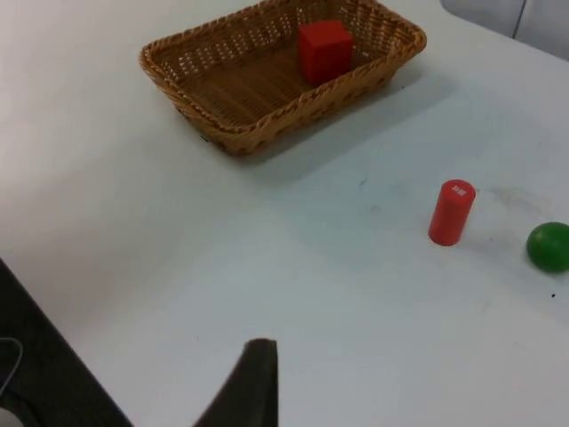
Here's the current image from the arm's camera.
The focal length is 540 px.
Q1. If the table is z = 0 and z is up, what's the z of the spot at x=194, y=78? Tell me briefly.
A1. It's 2.1 cm up.

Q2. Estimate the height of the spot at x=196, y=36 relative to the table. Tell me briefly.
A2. Its height is 6.3 cm.

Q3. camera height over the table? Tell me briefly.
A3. It's 38.7 cm up.

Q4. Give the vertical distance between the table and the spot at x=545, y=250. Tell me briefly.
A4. Its height is 2.6 cm.

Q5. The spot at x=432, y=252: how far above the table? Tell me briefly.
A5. It's 0.0 cm up.

